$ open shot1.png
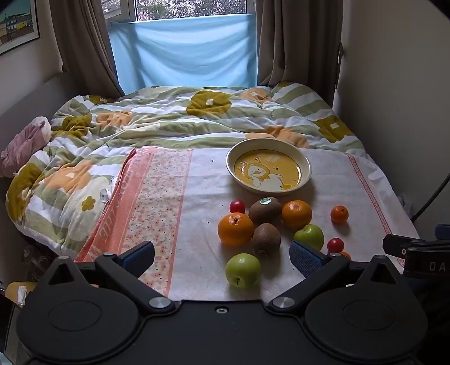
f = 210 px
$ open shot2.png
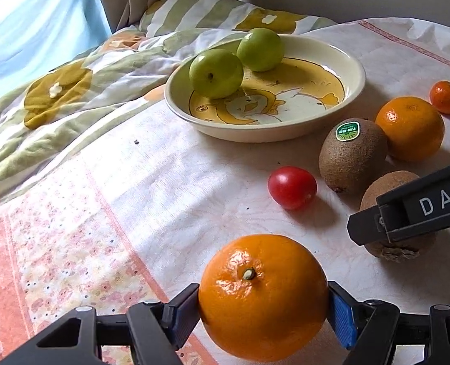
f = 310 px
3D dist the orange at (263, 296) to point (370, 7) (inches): 42.9
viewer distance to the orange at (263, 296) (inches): 4.4
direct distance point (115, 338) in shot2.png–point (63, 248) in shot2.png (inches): 6.9
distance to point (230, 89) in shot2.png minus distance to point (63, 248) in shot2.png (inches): 2.7
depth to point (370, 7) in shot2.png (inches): 33.6
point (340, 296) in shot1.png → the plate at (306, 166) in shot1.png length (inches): 17.7
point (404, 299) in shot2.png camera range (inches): 6.1
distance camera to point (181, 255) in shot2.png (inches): 8.3
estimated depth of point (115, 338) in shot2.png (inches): 3.7
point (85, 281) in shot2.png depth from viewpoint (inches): 8.2
